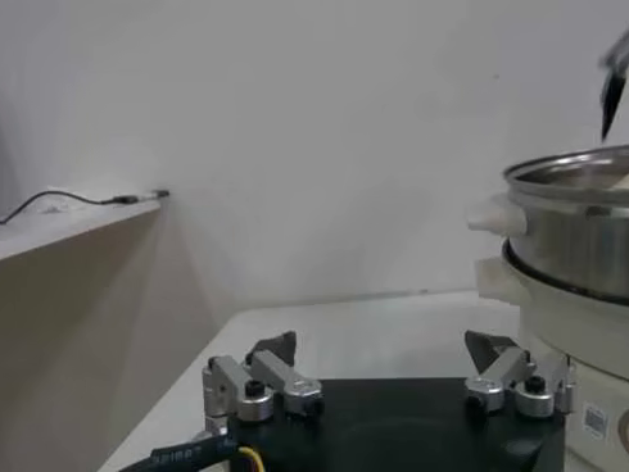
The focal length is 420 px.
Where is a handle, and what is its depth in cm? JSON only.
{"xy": [497, 217], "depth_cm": 33.7}
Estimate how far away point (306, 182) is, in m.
0.681
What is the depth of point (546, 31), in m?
0.588
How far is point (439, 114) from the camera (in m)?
0.633
